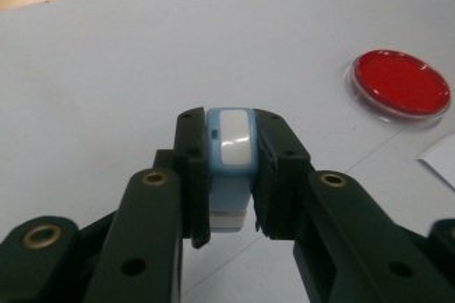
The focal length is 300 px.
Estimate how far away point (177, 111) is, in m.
0.220
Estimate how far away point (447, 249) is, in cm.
6.0
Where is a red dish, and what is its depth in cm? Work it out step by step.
Position in the image: (404, 83)
Opposite edges: (353, 64), (447, 106)
Apparent size = √((447 - 353)² + (106 - 64)²) = 103 px
True size ≈ 7.7 cm
Distance = focal length · true size / apparent size = 300 · 7.7 / 103 = 22.4 cm
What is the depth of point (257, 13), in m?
0.304
